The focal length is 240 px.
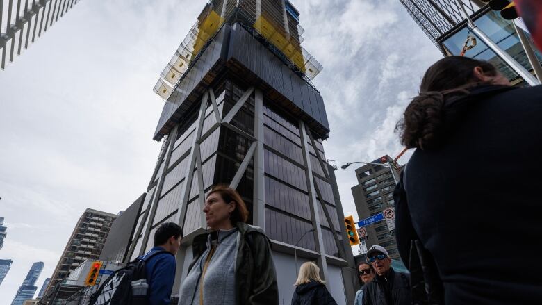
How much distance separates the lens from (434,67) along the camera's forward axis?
1236mm

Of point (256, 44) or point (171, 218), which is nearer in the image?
point (171, 218)

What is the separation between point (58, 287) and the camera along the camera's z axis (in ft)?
88.8

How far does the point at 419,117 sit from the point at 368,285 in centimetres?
368

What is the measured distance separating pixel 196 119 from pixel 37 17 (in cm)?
1444

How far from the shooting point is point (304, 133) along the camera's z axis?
29500 millimetres

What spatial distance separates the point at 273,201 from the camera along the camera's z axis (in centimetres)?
1962

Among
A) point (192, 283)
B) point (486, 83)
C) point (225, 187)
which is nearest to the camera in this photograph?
point (486, 83)

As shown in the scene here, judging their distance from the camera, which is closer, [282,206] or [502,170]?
[502,170]

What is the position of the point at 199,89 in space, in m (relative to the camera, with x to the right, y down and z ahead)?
(-8.14, -7.08, 27.19)

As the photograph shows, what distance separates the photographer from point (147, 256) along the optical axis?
2609mm

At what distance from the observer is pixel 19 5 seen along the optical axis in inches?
445

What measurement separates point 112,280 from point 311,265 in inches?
116

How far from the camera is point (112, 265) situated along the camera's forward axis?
83.1 feet

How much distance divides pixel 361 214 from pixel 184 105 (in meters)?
66.3

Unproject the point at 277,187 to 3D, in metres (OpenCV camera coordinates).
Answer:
(0.57, 3.08, 20.84)

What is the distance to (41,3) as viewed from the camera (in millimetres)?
13000

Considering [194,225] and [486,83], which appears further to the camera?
[194,225]

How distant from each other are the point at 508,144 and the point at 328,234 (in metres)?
23.9

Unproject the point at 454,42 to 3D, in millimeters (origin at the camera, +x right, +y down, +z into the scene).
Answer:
(7612, -4593, 9984)

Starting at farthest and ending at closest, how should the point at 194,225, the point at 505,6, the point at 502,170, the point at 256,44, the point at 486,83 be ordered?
the point at 256,44
the point at 194,225
the point at 505,6
the point at 486,83
the point at 502,170

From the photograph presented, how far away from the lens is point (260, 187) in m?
19.2

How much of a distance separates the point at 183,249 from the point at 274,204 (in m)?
7.49
